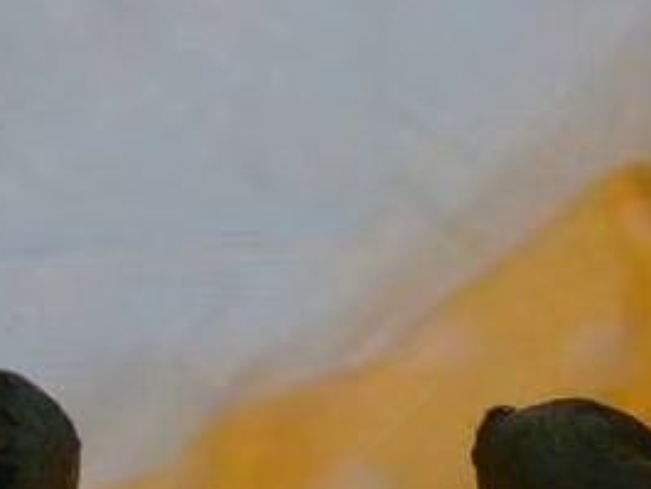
What is the distance between the camera and pixel (524, 355)? Answer in inches. Number only. 7.1
I'm wondering how far pixel (524, 355) is from pixel (60, 325). Answer in inches. Number only. 3.3
Quick one: depth of pixel (60, 325)? Answer in inches. Number only. 7.1
How far off is pixel (632, 168) from pixel (610, 384)? Answer in inches. Number only. 1.8
How much larger is the depth of pixel (605, 8) than that of pixel (625, 254)? Answer in inches. Number only. 1.2
distance from pixel (625, 254) to pixel (553, 249)? Answer in inches. Number only. 0.5
